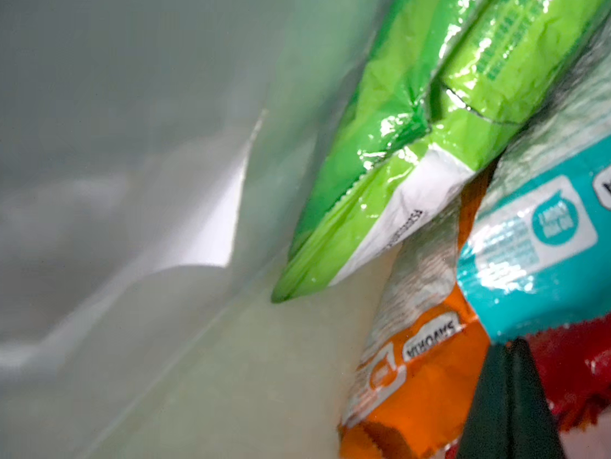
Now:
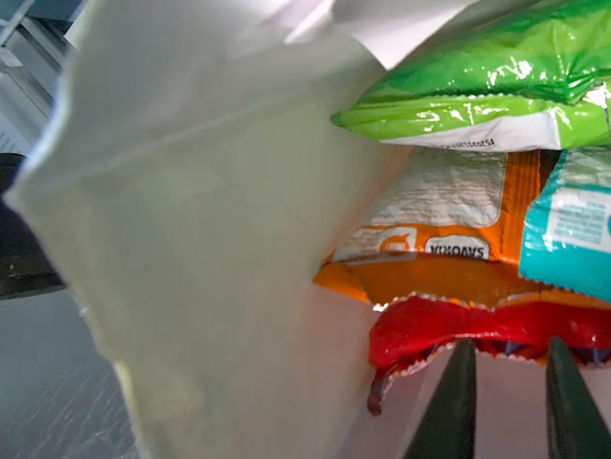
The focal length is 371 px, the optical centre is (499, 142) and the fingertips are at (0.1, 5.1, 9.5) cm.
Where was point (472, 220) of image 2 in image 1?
[436, 296]
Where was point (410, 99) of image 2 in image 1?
[311, 235]
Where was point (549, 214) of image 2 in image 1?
[475, 263]
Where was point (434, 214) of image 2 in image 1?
[406, 314]
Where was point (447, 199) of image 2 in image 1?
[412, 290]
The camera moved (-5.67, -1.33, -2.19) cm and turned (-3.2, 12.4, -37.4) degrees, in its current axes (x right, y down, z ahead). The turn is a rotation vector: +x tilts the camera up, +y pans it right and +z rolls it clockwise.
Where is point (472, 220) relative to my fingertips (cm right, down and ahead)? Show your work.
Match in image 1: (436, 296)
Lens distortion: small
Corrected for the turn = (436, 296) rotated by (3.2, -12.4, 37.4) degrees = (274, 185)
Disparity in x = 274 − 472 = -198 px
Pixels from centre = 274 − 499 = -225 px
Depth = (focal length × move right − pixels from centre × move ahead) ÷ disparity = (371 × (-5.67) − (-225) × (-2.19)) ÷ (-198) = (-2103.57 − 492.75) ÷ (-198) = -2596.32 ÷ (-198) = 13.1 cm
Right of the camera ≈ -0.9 cm
Down from the camera ≈ 2.5 cm
Offset = (right, down, depth) − fingertips = (-0.9, 2.5, 13.1) − (0.1, 5.1, 9.5) = (-1.0, -2.6, 3.6) cm
Between the fingers? no
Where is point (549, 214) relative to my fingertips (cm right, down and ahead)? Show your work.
Match in image 1: (475, 263)
Lens distortion: small
Corrected for the turn = (475, 263) rotated by (3.2, -12.4, 37.4) degrees = (332, 181)
Disparity in x = 332 − 549 = -217 px
Pixels from centre = 332 − 499 = -167 px
Depth = (focal length × move right − pixels from centre × move ahead) ÷ disparity = (371 × (-5.67) − (-167) × (-2.19)) ÷ (-217) = (-2103.57 − 365.73) ÷ (-217) = -2469.3 ÷ (-217) = 11.4 cm
Right of the camera = (x − centre x) × depth ÷ focal length = (549 − 499) × 11.4 ÷ 371 = 1.5 cm
Down from the camera = (y − centre y) × depth ÷ focal length = (214 − 142) × 11.4 ÷ 371 = 2.2 cm
Offset = (right, down, depth) − fingertips = (1.5, 2.2, 11.4) − (0.1, 5.1, 9.5) = (1.4, -2.9, 1.9) cm
Between the fingers? no
